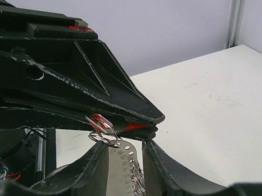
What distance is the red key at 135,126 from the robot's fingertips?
1.6 centimeters from the fingertips.
